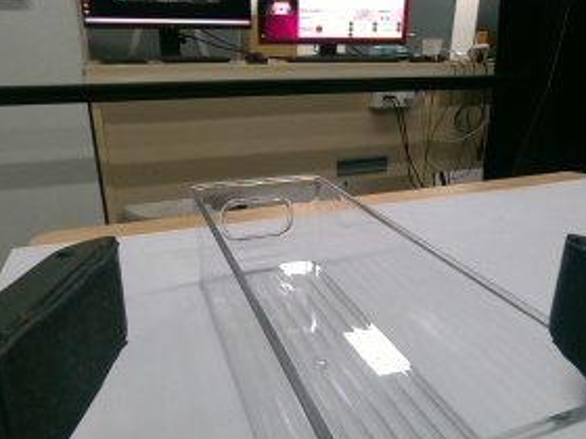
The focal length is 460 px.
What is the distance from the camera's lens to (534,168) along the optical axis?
58.11 inches

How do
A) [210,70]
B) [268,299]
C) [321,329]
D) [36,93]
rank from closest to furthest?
[321,329]
[268,299]
[36,93]
[210,70]

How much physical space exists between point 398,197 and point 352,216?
324mm

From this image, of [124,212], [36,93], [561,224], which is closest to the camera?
[561,224]

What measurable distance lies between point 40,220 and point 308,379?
1313 millimetres

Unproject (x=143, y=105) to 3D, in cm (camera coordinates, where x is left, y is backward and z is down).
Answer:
(44.3, -134.1, -33.7)

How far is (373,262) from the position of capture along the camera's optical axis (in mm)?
278

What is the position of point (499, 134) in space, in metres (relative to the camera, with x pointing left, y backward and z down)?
(-0.695, -1.537, -0.285)

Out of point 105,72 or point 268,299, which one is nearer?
point 268,299

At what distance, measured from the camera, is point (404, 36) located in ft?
6.049

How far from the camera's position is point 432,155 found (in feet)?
5.711

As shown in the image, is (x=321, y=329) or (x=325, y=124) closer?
(x=321, y=329)

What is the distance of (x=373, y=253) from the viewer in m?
0.276

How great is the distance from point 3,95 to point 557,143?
5.035ft

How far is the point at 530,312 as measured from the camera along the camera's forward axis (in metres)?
0.165

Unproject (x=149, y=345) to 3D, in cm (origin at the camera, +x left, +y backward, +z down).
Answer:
(8.6, -26.9, 7.6)

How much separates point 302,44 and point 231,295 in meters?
1.779

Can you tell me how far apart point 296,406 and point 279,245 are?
22.3 centimetres

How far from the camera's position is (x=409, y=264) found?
24.1 cm

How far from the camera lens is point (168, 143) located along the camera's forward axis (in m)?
1.409

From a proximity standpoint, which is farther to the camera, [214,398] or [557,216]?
[557,216]

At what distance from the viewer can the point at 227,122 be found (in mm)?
1447

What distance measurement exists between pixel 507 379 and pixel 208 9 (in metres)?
1.733
